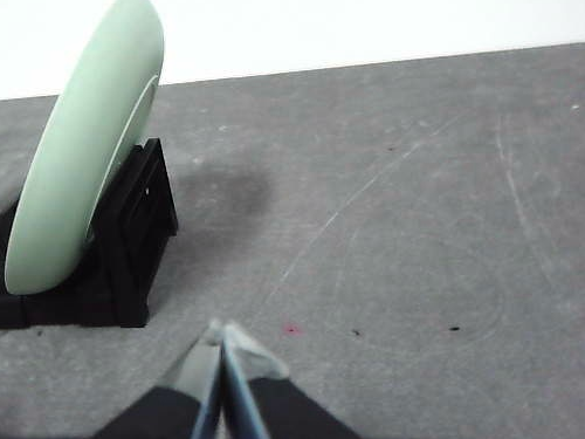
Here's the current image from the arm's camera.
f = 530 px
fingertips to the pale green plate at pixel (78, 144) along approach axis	12.7 centimeters
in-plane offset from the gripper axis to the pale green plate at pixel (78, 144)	Left 6.6 centimeters / up 2.4 centimeters
